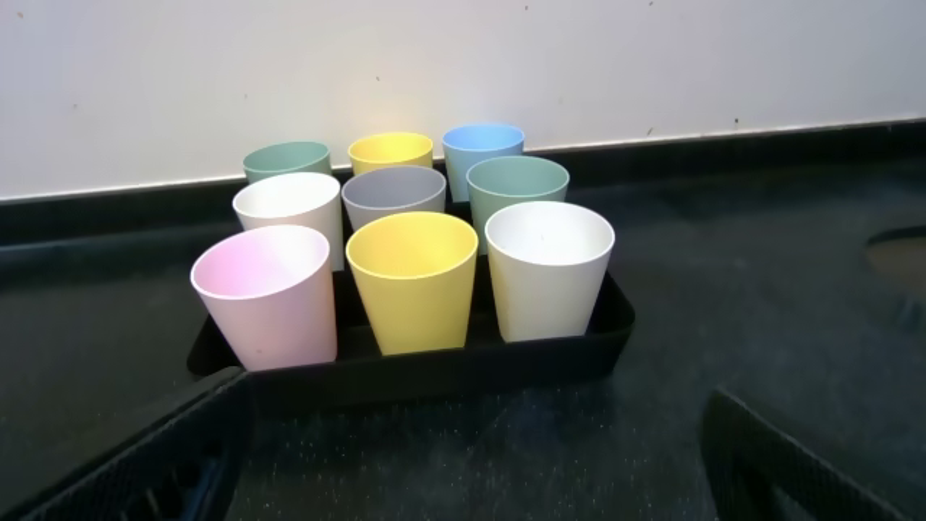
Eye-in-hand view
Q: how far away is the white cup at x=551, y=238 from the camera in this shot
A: 30.2 cm
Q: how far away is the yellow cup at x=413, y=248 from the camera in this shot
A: 30.1 cm
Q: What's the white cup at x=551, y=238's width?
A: 6.3 cm
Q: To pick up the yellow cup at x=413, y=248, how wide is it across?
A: 6.4 cm
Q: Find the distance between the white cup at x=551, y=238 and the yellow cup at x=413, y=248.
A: 8.9 cm
